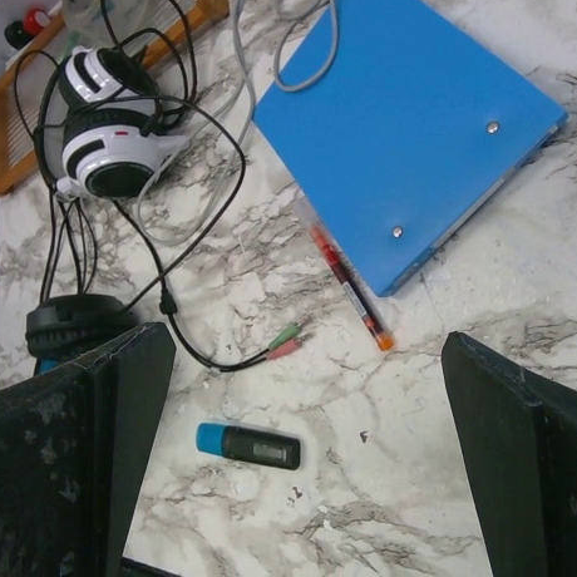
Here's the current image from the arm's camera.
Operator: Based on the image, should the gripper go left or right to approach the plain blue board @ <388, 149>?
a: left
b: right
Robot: b: right
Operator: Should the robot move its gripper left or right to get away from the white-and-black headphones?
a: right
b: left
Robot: a: right
